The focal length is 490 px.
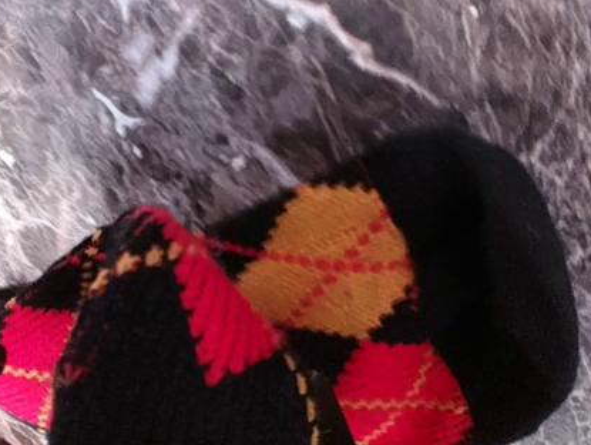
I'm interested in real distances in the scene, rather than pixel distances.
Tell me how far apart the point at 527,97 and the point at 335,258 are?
0.05 metres

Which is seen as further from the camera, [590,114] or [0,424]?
[0,424]

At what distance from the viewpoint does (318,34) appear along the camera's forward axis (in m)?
0.10

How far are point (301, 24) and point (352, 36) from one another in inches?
0.48

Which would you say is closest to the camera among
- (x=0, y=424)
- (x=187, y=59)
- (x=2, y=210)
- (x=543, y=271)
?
(x=543, y=271)

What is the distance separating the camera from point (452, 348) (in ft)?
0.32

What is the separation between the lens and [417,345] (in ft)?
0.32

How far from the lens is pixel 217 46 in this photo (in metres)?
0.11

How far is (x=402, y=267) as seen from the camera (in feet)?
0.32

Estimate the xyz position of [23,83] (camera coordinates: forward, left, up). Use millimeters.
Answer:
(128, 83, 41)

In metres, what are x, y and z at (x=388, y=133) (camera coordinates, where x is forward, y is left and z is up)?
(0.103, -0.020, 0.019)

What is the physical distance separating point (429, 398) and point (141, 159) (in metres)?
0.09

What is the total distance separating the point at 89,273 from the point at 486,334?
0.08m

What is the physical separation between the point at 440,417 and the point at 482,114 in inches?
2.62

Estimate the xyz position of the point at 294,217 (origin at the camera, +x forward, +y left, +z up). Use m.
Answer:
(0.101, 0.000, 0.001)

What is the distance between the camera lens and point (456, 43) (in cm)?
9.6

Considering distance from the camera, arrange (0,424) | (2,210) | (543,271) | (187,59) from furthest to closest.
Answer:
1. (0,424)
2. (2,210)
3. (187,59)
4. (543,271)

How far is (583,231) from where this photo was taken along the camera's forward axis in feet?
0.32

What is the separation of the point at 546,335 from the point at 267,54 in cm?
8.7

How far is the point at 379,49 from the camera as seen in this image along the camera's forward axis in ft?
0.33

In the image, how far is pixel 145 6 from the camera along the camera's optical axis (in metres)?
0.11

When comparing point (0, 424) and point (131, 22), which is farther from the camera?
point (0, 424)

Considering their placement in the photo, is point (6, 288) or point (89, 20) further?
point (6, 288)
